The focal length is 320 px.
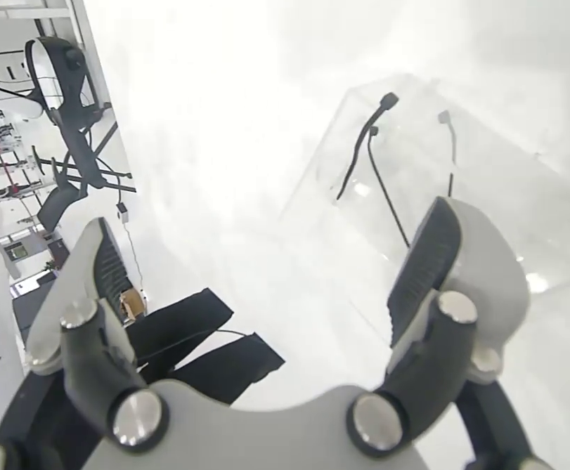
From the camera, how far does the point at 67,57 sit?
202.8 cm

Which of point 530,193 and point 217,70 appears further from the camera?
point 217,70

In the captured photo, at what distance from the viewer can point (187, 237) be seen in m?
0.412

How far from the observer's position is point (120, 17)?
0.941ft

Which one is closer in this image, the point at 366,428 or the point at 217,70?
the point at 366,428

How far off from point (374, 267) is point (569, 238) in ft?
0.313

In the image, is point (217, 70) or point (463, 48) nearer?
point (463, 48)

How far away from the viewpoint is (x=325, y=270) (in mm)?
247

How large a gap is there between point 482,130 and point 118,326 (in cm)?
15.0

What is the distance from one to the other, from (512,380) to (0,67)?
10.766 feet

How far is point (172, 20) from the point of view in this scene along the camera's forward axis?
0.234m

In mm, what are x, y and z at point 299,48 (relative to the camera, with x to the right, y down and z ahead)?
(8, -108, 169)

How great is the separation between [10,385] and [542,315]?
0.527 metres

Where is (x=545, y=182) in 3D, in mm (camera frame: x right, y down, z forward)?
(99, -21, 126)

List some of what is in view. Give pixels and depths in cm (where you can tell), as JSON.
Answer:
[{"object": "zip ties", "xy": [358, 153]}, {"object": "clear box", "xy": [522, 188]}, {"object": "black office chair", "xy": [65, 81], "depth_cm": 205.9}]

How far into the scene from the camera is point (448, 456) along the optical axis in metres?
0.242

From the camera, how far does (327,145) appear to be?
0.188 m

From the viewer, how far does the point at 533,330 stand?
0.520 ft
